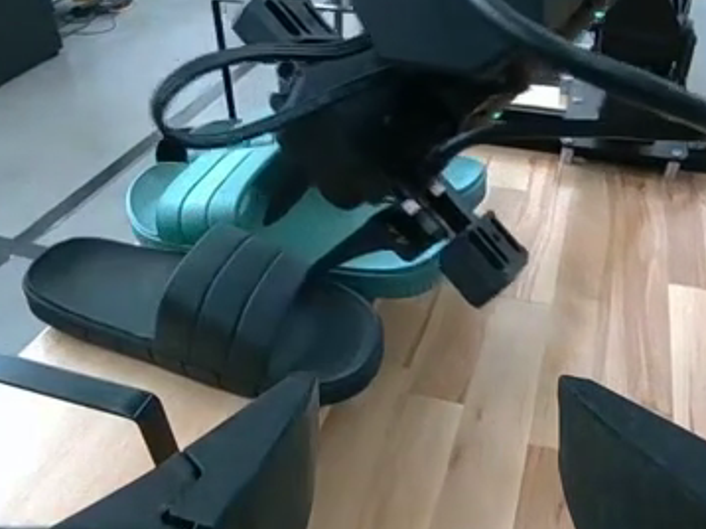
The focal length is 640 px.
**Which side of the frame should the teal slide at (208, 192) be slid toward to align with the gripper?**
Right

**Is the gripper on the left-hand side of the black slide at (219, 310)?**
No

**Should the black slide at (219, 310) go down or up in the frame in order to reach the teal slide at (208, 192)?**
Up

